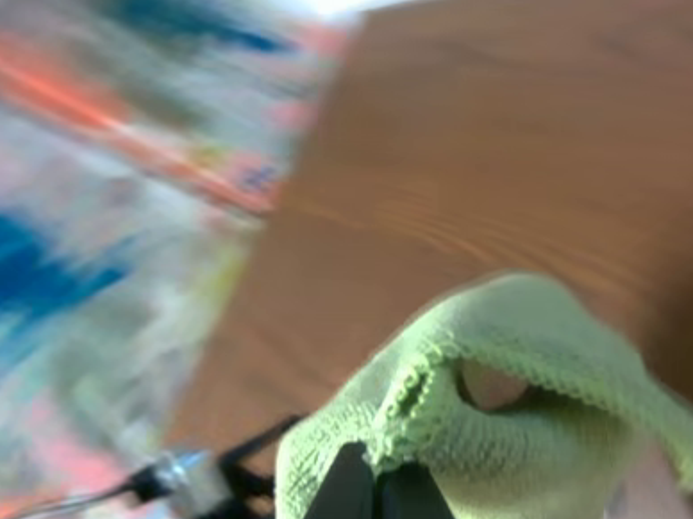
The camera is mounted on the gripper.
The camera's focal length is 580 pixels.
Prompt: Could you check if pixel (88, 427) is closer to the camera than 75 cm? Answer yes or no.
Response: no

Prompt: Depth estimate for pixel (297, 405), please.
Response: around 71.2 cm

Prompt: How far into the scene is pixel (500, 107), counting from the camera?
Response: around 61.2 cm

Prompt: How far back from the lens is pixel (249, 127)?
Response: around 111.1 cm

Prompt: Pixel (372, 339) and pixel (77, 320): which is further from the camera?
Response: pixel (77, 320)

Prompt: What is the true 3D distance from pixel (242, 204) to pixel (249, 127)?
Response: around 15.3 cm

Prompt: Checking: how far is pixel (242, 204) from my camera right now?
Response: around 116.9 cm

